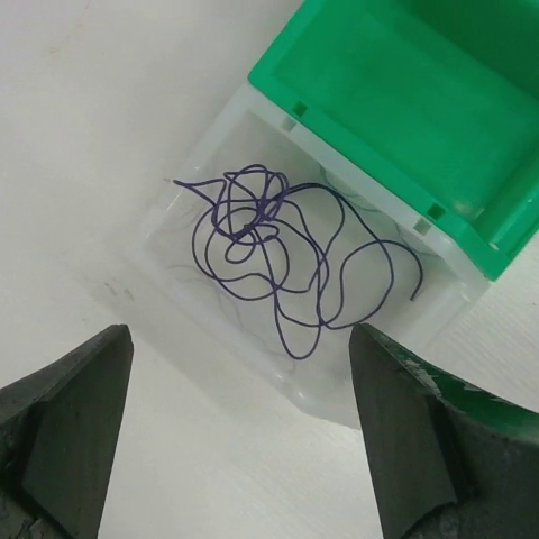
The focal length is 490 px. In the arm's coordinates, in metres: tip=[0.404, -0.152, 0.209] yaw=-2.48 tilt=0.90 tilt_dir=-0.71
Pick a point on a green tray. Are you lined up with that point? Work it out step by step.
Green tray: at (467, 94)
Where the gripper would land if it went straight down: (307, 297)
Error right in the picture: about 0.103 m
Error up in the picture: about 0.131 m
Picture right, in the arm's axes = (cos(yaw), sin(yaw)) = (cos(-2.48), sin(-2.48)) = (-0.789, -0.614)
Picture up, in the arm's axes = (-sin(yaw), cos(yaw)) = (0.614, -0.789)
Move = error right * picture right + error up * picture up = 0.103 * (-0.789, -0.614) + 0.131 * (0.614, -0.789) = (-0.001, -0.167) m
Target = tip + move = (0.404, -0.152) + (-0.001, -0.167) = (0.403, -0.319) m
Distance to move = sqrt((-0.001)^2 + (-0.167)^2) = 0.167 m
Lined up (within 0.02 m)? 0.167 >= 0.02, so no
